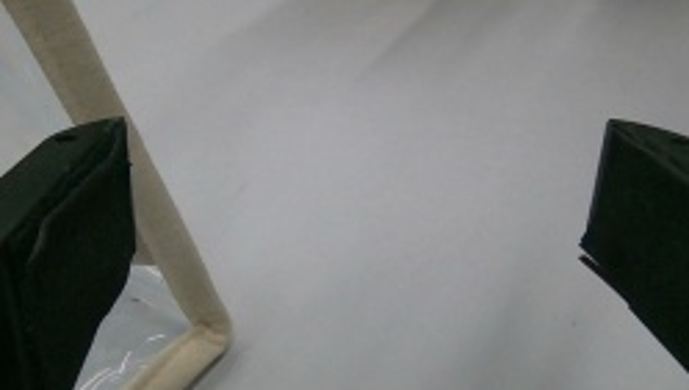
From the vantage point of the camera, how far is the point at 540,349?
0.530 ft

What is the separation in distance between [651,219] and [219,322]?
117mm

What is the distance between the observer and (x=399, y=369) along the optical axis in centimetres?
16.1

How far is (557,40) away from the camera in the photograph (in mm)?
277

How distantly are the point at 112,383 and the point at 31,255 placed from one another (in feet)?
0.36

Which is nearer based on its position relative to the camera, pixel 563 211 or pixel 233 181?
pixel 563 211

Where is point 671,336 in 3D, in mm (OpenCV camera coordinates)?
(44, 19, 84)

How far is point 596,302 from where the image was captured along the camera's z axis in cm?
17.1

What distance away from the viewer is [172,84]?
28.5 cm

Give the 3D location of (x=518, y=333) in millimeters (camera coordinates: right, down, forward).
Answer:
(47, 37, 166)

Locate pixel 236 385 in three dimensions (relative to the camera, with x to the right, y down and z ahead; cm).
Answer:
(-2.9, 5.0, 16.2)

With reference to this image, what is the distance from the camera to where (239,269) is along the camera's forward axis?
193 millimetres

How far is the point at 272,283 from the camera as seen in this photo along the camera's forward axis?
7.36 inches

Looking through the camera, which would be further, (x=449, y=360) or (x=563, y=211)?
(x=563, y=211)

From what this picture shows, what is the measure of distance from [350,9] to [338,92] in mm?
83

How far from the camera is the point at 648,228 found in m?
0.09

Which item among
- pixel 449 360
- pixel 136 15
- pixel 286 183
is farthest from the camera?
pixel 136 15

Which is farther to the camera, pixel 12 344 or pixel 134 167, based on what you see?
pixel 134 167

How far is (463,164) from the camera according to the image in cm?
21.9

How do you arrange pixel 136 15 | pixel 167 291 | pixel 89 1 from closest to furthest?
1. pixel 167 291
2. pixel 136 15
3. pixel 89 1

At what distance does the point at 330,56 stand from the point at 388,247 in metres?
0.13

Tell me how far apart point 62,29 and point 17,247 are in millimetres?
58

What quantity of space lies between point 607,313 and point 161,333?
0.410 feet
